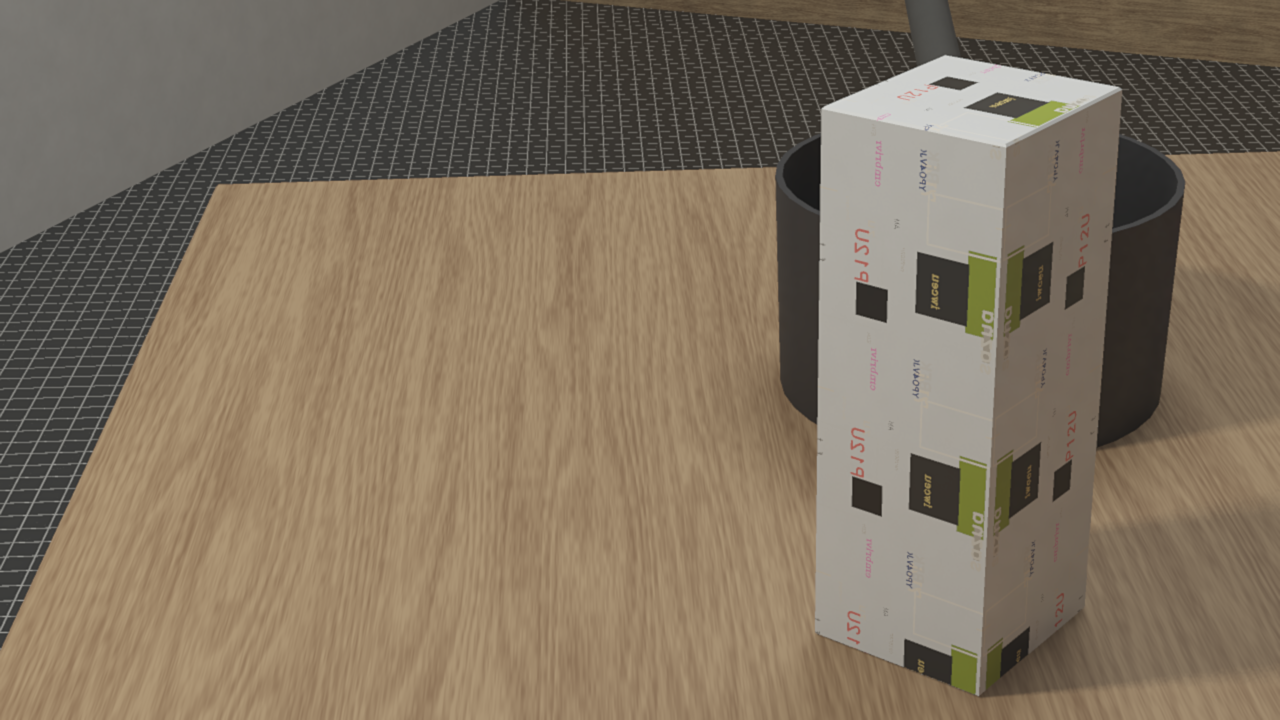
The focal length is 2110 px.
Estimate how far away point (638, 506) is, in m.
0.82
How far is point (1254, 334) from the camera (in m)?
0.96
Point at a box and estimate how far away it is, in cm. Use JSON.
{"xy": [960, 362], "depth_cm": 65.5}
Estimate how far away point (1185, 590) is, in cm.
75.6
